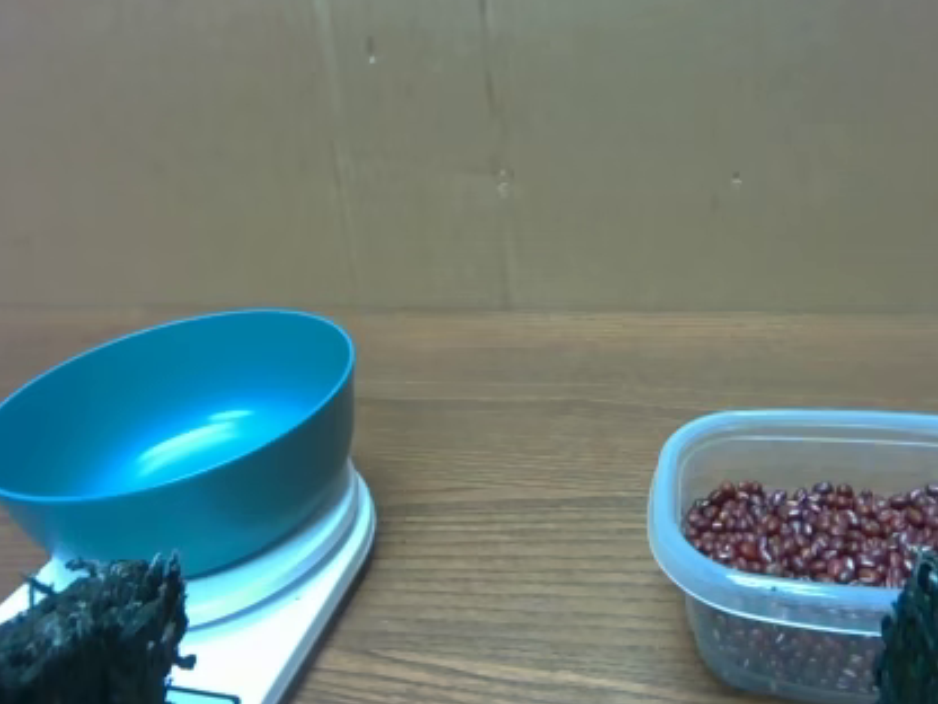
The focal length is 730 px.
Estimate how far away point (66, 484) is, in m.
0.357
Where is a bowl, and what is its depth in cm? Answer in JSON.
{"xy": [167, 447], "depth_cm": 40.0}
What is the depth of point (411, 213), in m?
0.642
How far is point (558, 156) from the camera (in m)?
0.596
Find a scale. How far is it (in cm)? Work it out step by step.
Pixel: (262, 605)
Edge pixels: (213, 574), (317, 637)
Size in the image = √((317 − 213)² + (637 − 574)²) = 122 px
Physical size ≈ 5.2 cm
Distance = focal length × physical size ÷ size in the image = 730 × 5.2 ÷ 122 = 31.1 cm
